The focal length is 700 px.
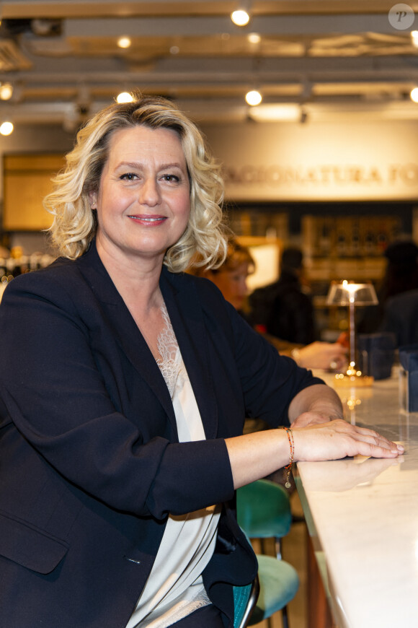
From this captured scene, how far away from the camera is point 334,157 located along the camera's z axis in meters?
8.02

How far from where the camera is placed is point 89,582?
4.35 ft

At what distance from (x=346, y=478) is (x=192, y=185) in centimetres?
94

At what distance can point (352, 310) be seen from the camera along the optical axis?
292 centimetres

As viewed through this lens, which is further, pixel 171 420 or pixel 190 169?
pixel 190 169

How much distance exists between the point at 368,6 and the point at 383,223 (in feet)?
11.8

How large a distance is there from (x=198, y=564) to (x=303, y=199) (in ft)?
22.1

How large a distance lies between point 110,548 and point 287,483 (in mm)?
377

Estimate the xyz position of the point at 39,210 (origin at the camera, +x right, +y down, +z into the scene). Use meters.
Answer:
(-1.93, -1.17, 7.94)

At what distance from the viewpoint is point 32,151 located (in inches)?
316

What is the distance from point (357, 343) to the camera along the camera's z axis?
3066 millimetres

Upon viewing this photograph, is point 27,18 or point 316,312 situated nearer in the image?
point 27,18

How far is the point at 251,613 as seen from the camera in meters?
1.67

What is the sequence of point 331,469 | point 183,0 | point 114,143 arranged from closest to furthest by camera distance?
point 331,469
point 114,143
point 183,0

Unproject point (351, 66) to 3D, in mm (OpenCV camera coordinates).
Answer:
(1471, -2552, 7223)

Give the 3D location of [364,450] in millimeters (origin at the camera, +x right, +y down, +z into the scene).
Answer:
(299, 262, 1346)

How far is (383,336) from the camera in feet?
9.37

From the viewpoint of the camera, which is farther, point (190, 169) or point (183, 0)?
point (183, 0)

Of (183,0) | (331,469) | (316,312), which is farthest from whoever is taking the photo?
(316,312)

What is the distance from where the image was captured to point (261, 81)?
268 inches

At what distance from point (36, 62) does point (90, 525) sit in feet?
22.4

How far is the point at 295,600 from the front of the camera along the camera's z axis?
11.4ft

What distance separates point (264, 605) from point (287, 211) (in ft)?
21.0
